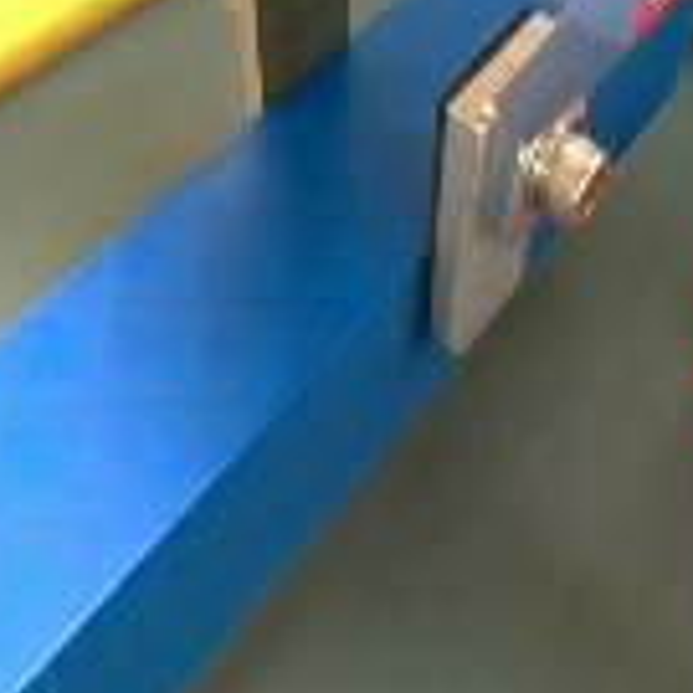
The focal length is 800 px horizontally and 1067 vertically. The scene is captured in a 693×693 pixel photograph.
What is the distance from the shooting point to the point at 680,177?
0.24 metres

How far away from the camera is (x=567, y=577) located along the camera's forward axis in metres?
0.18

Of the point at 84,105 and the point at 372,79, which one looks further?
the point at 84,105

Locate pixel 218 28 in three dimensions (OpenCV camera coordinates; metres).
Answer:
(-0.042, -0.077, 0.261)

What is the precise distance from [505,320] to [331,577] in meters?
0.07

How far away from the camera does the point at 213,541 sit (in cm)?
11.1

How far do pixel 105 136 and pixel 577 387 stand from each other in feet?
0.47

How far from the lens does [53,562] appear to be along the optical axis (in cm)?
9.8

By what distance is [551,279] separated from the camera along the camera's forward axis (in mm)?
218

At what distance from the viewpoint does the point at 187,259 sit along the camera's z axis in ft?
0.41

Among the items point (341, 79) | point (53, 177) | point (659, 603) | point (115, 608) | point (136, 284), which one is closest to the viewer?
point (115, 608)

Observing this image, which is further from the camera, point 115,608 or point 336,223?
point 336,223

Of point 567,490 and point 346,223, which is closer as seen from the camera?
point 346,223

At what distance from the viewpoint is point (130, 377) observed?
0.373 ft

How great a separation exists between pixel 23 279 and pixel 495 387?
0.12m

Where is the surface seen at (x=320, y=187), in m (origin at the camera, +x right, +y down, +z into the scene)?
(-0.004, -0.020, 0.135)

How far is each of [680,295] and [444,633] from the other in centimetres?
10.2

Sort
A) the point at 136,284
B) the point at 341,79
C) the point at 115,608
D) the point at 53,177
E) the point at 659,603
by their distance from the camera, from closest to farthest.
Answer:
the point at 115,608 < the point at 136,284 < the point at 341,79 < the point at 659,603 < the point at 53,177

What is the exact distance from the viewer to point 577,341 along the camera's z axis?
8.19 inches

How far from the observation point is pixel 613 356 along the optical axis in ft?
0.68

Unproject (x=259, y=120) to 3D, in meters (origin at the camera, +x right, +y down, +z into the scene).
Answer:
(-0.016, -0.030, 0.143)

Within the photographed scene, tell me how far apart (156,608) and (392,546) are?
0.08 m
